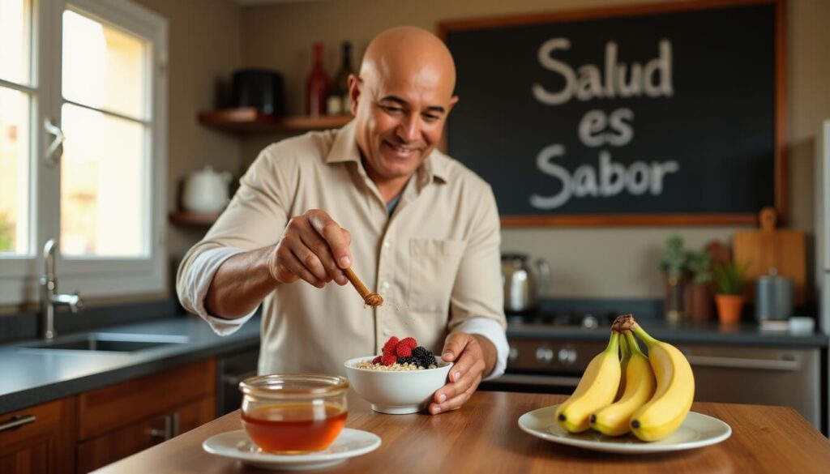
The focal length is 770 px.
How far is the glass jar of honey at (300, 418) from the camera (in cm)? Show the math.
Edge pixels: (240, 414), (348, 414)
Physical size ≈ 13.0 cm
Size in the image = 348 - 240 = 108 px
Distance = focal length · physical size / size in the image = 770 · 13.0 / 108 = 92.7 cm
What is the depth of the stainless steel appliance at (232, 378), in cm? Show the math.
Edge pixels: (257, 345), (218, 414)
Physical size ≈ 27.2 cm
Size in the image = √((257 - 218)² + (414 - 345)²) = 79 px
Distance = focal length · physical size / size in the image = 770 · 27.2 / 79 = 265.1 cm
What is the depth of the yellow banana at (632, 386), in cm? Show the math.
Edge pixels: (632, 333), (598, 432)
Physical size ≈ 14.7 cm
Size in the image = √((632 - 598)² + (432 - 333)²) = 105 px
Distance = focal length · physical size / size in the image = 770 · 14.7 / 105 = 107.8 cm
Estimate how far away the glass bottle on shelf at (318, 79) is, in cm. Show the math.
Edge pixels: (322, 43), (313, 117)
Physical size ≈ 35.8 cm
Size in the image = √((322 - 313)² + (117 - 43)²) = 75 px
Distance = focal length · physical size / size in the image = 770 · 35.8 / 75 = 367.5 cm
